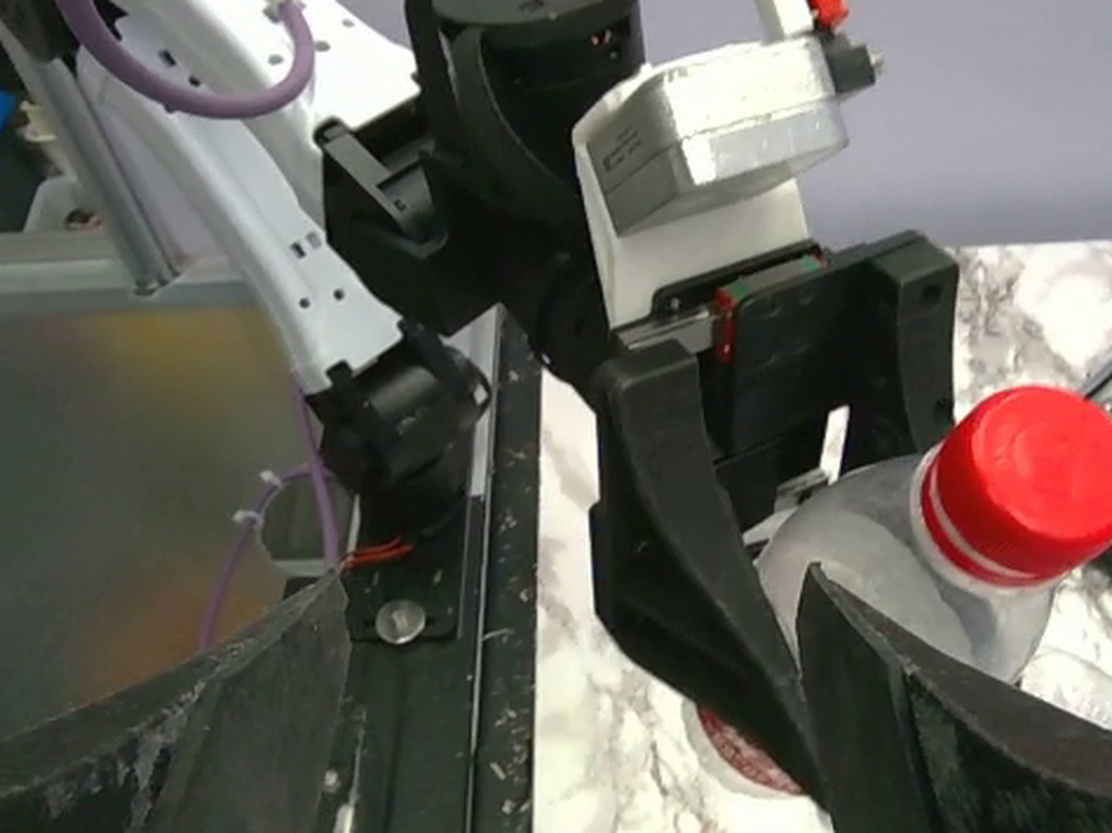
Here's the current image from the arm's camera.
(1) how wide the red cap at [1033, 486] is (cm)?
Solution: 3.5 centimetres
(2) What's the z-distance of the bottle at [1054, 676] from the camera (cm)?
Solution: 51.1 centimetres
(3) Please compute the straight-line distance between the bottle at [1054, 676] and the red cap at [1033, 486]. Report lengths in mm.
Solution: 421 millimetres
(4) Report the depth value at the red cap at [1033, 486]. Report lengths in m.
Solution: 0.147 metres
